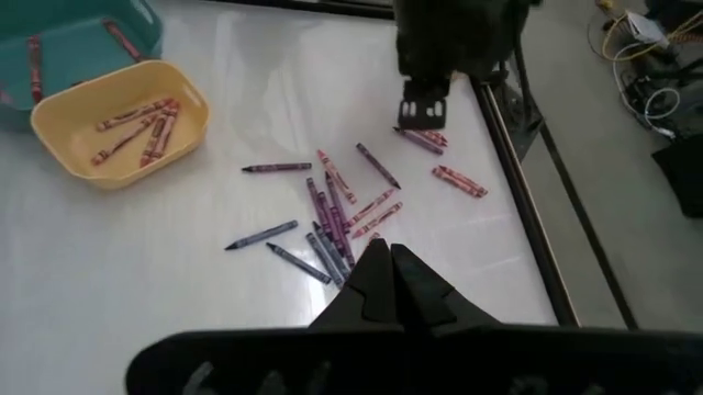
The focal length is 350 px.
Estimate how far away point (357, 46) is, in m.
0.639
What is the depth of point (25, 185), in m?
0.383
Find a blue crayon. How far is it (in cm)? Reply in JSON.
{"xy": [289, 225], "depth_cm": 46.5}
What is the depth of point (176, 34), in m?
0.518
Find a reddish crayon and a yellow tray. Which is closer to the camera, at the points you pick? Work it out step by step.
Reddish crayon: pixel (33, 43), depth ≈ 42.1 cm
Yellow tray: pixel (67, 114), depth ≈ 37.9 cm
Comparison: 37.9 < 42.1
Closer: yellow tray
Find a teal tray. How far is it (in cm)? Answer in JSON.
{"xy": [84, 54], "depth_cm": 44.2}
